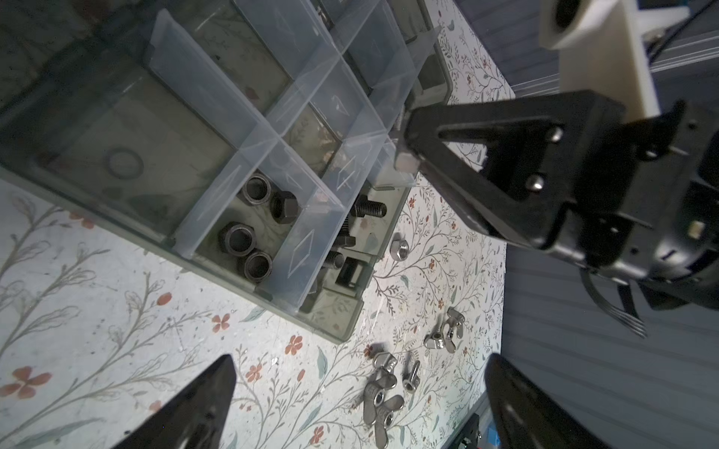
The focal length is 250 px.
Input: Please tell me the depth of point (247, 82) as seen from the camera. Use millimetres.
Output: Approx. 180mm.
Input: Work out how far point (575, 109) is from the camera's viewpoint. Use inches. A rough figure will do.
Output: Approx. 4in.
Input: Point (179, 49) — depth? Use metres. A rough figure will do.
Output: Approx. 0.11m.
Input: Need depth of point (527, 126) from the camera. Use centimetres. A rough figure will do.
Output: Approx. 12cm.
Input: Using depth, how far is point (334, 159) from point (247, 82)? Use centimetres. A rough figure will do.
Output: Approx. 9cm.
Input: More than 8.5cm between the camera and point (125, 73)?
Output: Yes.
